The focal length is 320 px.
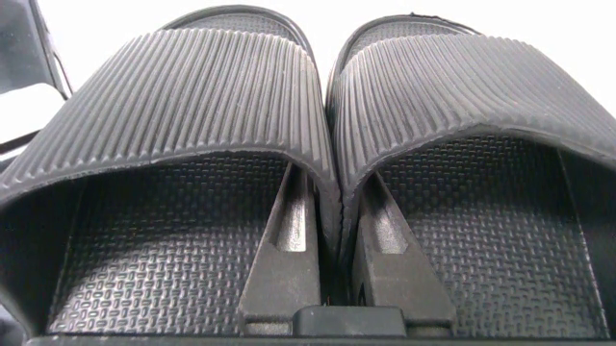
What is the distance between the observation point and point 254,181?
0.110m

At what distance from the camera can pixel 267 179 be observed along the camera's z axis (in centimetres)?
10.9

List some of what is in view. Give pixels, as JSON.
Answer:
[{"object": "black slippers", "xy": [192, 106]}]

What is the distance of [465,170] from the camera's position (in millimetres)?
136
